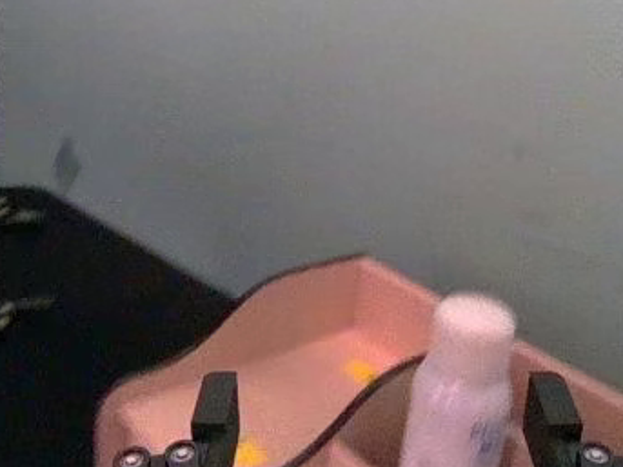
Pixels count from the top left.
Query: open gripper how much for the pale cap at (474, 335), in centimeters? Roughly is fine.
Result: 3 cm
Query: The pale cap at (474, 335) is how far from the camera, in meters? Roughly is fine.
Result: 0.29 m
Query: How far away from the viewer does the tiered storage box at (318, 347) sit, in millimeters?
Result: 472 mm
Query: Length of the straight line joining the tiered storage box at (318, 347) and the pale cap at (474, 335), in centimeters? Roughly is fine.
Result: 20 cm
